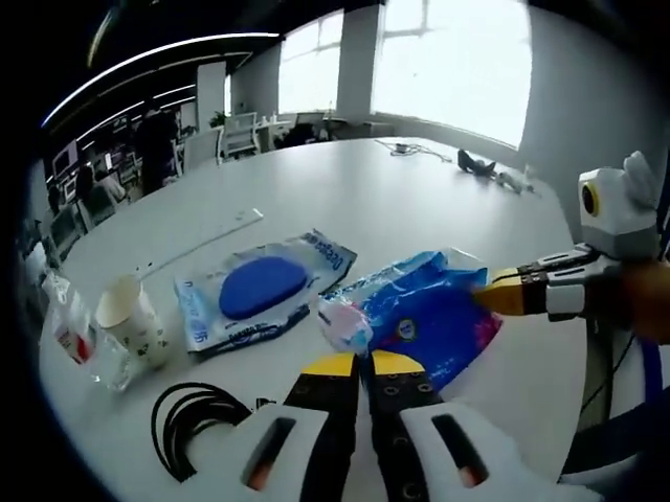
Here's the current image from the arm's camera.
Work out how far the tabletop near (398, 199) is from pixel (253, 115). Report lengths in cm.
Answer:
299.9 cm
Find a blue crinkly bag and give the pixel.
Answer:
(419, 314)
